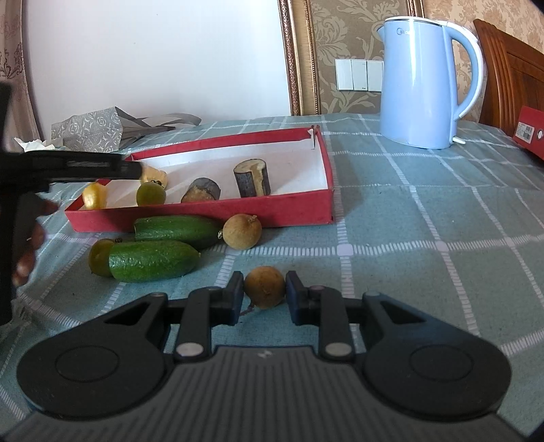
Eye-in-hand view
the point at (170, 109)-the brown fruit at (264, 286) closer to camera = The brown fruit at (264, 286)
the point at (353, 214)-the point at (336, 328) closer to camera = The point at (336, 328)
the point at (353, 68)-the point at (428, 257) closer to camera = The point at (428, 257)
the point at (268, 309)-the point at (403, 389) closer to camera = The point at (403, 389)
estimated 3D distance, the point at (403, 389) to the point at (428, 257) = 167 mm
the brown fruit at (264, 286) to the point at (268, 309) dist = 31 mm
